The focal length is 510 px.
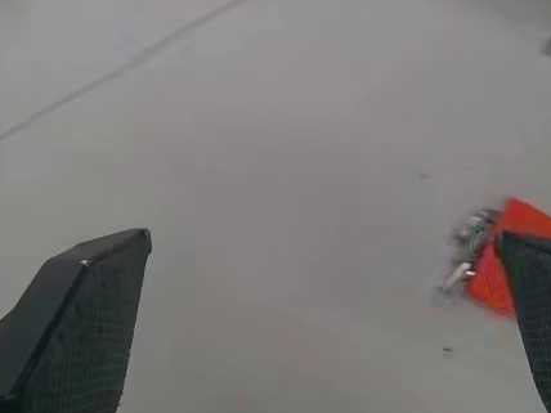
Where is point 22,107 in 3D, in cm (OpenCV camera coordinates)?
(-11.9, -4.7, 23.8)

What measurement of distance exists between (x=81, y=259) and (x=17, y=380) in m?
0.022

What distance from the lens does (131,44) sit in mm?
274

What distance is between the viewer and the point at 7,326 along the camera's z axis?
0.206 feet

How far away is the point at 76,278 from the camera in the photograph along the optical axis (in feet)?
0.231

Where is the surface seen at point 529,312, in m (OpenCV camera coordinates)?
(0.045, 0.019, 0.089)

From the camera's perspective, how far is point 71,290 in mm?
68

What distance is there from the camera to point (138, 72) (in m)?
0.257

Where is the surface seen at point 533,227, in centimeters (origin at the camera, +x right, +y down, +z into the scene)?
(9.8, 0.8, 19.1)

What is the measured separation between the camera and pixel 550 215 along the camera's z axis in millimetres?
200

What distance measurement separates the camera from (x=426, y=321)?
0.165m

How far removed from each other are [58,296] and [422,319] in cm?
12.6

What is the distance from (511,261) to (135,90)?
0.661 feet

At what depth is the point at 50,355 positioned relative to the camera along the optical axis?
0.200 ft

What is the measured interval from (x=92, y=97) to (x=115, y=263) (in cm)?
18.4

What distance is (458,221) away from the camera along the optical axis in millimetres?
197

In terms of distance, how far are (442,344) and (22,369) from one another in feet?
0.420
